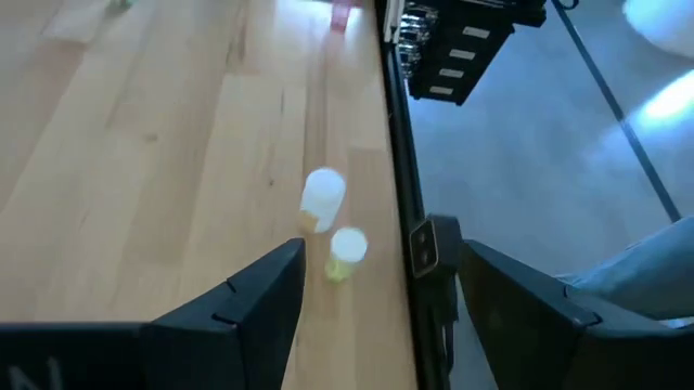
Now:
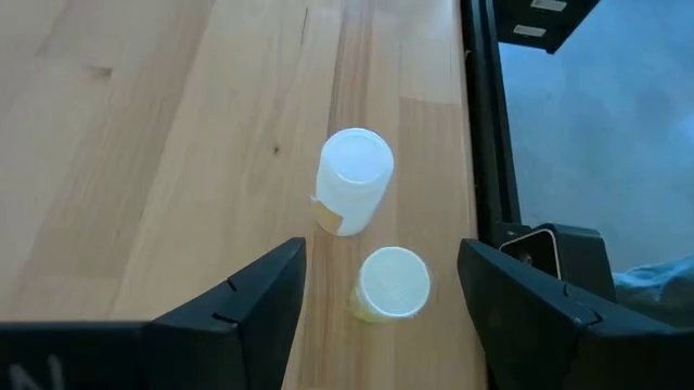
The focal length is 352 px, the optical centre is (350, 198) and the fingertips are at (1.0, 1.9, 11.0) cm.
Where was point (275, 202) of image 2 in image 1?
[274, 214]
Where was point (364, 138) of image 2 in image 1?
[328, 173]
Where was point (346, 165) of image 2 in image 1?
[319, 188]
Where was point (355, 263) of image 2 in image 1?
[326, 248]
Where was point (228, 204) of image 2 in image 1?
[244, 216]
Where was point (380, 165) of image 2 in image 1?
[338, 188]
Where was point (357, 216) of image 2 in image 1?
[327, 218]
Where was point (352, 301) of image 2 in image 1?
[326, 271]
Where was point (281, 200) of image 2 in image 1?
[277, 213]
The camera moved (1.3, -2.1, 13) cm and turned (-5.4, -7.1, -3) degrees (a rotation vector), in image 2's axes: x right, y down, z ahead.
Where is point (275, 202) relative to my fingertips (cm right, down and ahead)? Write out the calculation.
Match in image 1: (274, 214)
Lens distortion: small
With the camera's turn undone = (274, 214) rotated by (5.4, 7.1, 3) degrees = (319, 178)
Shift in x = 319 − 275 = 44 px
Pixels from centre = 319 − 350 = -31 px
Depth = (focal length × move right − pixels from centre × move ahead) / shift = (352 × 1.3 − (-31) × 13) / 44 = (457.6 − (-403)) / 44 = 860.6 / 44 = 19.6 cm
Right of the camera = (x − centre x) × depth / focal length = (275 − 350) × 19.6 / 352 = -4.2 cm
Down from the camera = (y − centre y) × depth / focal length = (202 − 198) × 19.6 / 352 = 0.2 cm
Offset = (right, down, depth) − fingertips = (-4.2, 0.2, 19.6) − (1.0, 1.9, 11.0) = (-5.2, -1.7, 8.6) cm
Between the fingers? no
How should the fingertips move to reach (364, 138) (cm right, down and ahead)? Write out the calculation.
Match in image 1: (328, 173)
Lens distortion: small, but the point shifts too little to triangulate reliably
Depth ≈ 15.4 cm
Right of the camera = (x − centre x) × depth / focal length = (364 − 350) × 15.4 / 352 = 0.6 cm
Down from the camera = (y − centre y) × depth / focal length = (138 − 198) × 15.4 / 352 = -2.6 cm
Offset = (right, down, depth) − fingertips = (0.6, -2.6, 15.4) − (1.0, 1.9, 11.0) = (-0.4, -4.5, 4.4) cm
Between the fingers? no
